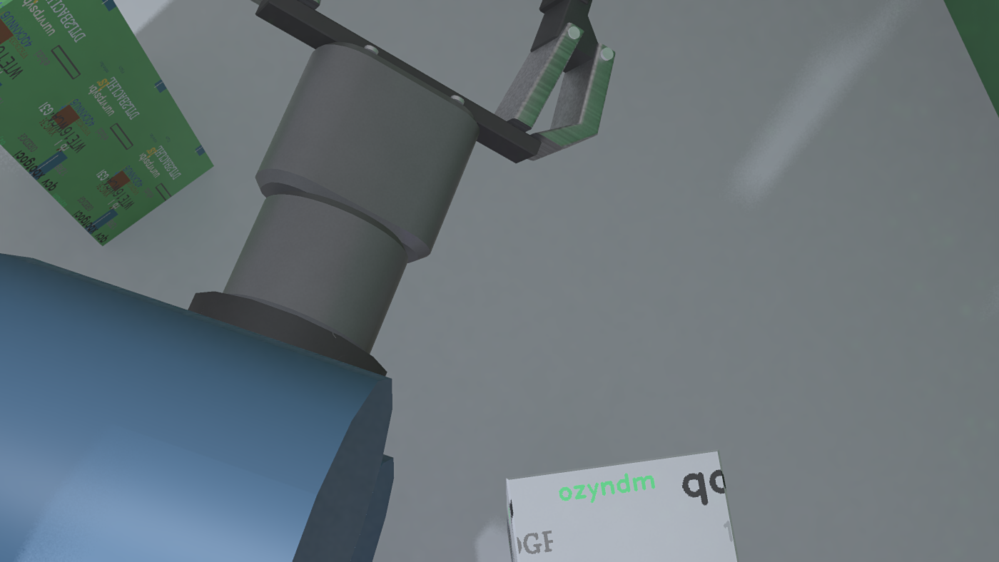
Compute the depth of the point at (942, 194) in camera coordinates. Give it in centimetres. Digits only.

68.2

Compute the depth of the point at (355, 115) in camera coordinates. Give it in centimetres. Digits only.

43.8

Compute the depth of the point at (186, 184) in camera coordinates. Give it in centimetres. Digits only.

68.4

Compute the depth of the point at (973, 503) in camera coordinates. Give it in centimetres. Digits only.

64.1

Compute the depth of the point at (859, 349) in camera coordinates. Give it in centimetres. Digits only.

66.1

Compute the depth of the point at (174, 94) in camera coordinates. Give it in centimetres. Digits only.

69.9

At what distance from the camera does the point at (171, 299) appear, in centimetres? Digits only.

67.0

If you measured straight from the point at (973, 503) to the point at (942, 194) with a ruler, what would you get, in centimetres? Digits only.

15.5

